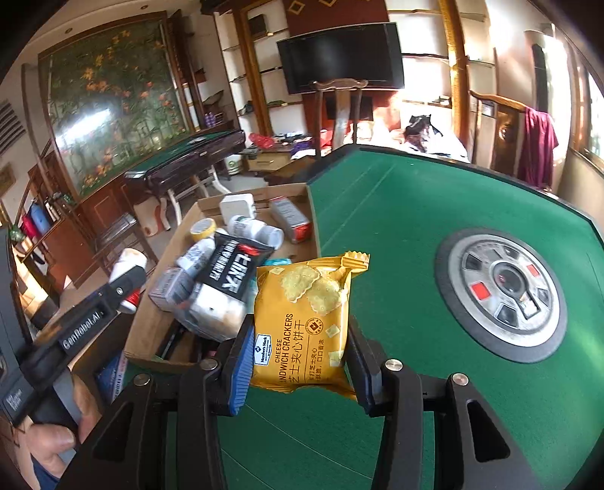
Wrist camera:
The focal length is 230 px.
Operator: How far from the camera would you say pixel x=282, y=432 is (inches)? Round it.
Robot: 6 inches.
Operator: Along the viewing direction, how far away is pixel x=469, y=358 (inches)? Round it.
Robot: 6 inches.
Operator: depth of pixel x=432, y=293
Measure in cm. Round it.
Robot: 23 centimetres.
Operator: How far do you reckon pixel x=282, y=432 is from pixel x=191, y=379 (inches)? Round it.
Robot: 5 inches.
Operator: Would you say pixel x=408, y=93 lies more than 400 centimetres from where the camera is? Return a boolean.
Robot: False
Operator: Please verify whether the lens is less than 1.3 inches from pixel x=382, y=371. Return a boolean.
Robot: False
